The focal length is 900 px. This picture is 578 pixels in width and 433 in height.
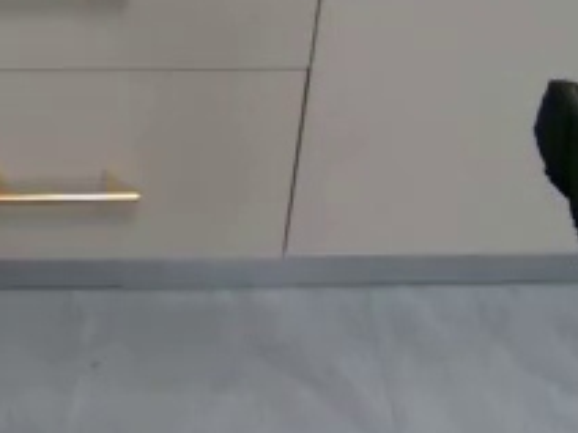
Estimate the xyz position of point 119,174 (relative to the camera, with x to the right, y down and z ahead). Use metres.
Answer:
(-0.153, -0.038, 0.786)

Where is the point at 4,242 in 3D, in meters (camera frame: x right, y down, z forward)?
(-0.281, 0.026, 0.855)

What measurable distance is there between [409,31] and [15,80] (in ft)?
1.03

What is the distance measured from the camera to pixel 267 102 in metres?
0.75

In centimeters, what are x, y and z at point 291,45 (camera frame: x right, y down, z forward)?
(0.1, -13.5, 69.8)

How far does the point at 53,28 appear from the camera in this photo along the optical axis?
0.65 metres

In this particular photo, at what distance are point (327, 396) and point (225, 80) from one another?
1.030 ft

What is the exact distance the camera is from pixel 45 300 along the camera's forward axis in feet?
2.84

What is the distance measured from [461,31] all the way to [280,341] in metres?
0.34

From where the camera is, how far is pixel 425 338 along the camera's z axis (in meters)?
0.89

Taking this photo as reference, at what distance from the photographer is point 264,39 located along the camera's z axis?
692 millimetres

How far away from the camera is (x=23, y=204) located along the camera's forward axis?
0.80 metres

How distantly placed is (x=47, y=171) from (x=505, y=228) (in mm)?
446

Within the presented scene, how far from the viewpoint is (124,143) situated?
0.76m

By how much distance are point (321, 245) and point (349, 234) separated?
0.100ft

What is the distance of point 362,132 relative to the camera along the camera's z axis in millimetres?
789

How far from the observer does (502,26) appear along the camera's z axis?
0.72m

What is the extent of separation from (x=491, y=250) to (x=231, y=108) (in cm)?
33.8
